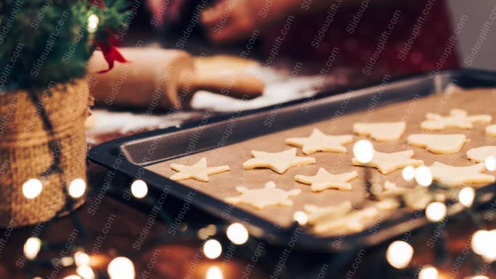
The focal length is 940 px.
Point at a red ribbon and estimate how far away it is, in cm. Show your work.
Position in the image: (110, 55)
Edge pixels: (104, 43), (113, 67)
Span in the image = sqrt((113 - 104)**2 + (67 - 43)**2) = 26 px
True span ~ 2.6 cm
Distance = focal length * true span / span in the image = 940 * 2.6 / 26 = 94.0 cm
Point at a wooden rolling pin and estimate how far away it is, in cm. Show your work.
Position in the image: (163, 80)
Edge pixels: (92, 77), (263, 84)
Span in the image = sqrt((263 - 92)**2 + (84 - 77)**2) = 171 px
True span ~ 22.6 cm
Distance = focal length * true span / span in the image = 940 * 22.6 / 171 = 124.2 cm
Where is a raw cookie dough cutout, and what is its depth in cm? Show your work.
Position in the image: (264, 196)
Edge pixels: (224, 199), (299, 194)
Span in the image = sqrt((299 - 224)**2 + (199 - 194)**2) = 75 px
True span ~ 7.2 cm
Distance = focal length * true span / span in the image = 940 * 7.2 / 75 = 90.2 cm
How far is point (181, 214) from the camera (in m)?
0.87
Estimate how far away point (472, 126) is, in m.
1.09
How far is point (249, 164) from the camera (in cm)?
98.6
